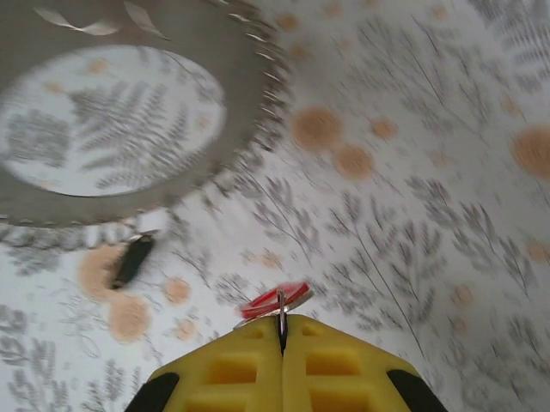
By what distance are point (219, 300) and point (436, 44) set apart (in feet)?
0.91

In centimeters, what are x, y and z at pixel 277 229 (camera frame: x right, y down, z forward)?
(0.0, 1.7, 24.6)

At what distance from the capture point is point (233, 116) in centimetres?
28.0

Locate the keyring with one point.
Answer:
(277, 300)

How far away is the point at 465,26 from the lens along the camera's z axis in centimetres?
29.2

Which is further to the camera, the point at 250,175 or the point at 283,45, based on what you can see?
the point at 283,45

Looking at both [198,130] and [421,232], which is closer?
[421,232]

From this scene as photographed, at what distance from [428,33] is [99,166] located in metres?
0.30

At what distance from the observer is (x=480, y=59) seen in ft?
0.92

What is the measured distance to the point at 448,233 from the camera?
235 millimetres

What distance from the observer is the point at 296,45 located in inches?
11.78

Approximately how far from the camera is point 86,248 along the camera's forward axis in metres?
0.25

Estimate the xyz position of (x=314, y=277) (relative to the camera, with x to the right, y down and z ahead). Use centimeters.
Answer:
(2.6, 5.0, 23.3)

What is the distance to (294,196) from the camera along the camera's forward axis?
0.830 ft

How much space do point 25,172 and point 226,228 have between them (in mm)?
182

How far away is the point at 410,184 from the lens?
0.25m

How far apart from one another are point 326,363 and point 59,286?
0.803 ft

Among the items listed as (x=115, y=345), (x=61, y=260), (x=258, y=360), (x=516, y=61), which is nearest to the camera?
(x=258, y=360)
